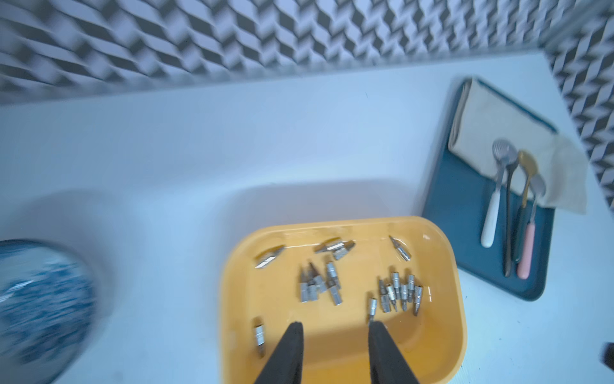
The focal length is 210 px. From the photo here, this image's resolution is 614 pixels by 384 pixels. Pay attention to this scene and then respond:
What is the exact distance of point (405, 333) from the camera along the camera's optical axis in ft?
0.922

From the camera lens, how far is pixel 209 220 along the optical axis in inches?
10.34

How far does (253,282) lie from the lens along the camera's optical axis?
25.9 centimetres

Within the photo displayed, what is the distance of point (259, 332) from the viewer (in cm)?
24.8

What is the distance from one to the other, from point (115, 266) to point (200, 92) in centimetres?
22.6

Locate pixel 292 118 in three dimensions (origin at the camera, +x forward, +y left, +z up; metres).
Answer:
(0.319, 0.036, 0.113)

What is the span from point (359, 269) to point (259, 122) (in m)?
0.237

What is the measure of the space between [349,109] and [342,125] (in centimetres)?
3.0

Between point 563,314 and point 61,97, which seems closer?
point 61,97

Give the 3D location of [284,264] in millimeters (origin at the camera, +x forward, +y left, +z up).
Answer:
(270, 41, -77)

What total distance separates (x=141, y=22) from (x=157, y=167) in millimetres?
152

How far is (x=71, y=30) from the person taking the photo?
0.757 feet

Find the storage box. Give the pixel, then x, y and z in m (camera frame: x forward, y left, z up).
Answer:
(229, 299), at (0.208, 0.085, -0.090)

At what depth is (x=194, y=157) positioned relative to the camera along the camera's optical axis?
0.277 m

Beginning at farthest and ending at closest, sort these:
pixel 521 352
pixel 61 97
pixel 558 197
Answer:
pixel 558 197 → pixel 521 352 → pixel 61 97

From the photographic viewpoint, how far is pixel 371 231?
270 mm

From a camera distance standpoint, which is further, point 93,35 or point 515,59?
point 515,59

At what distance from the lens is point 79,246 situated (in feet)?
0.749
